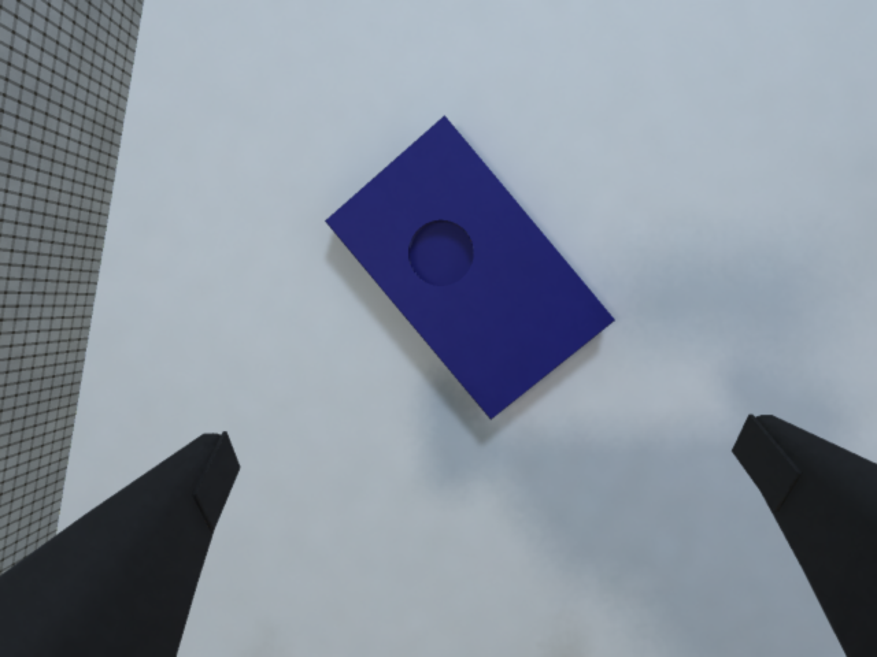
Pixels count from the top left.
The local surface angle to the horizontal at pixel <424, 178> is 0°.
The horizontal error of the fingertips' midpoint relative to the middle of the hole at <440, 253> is 49 millimetres.
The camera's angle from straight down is 5°.
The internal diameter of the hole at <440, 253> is 25 millimetres.
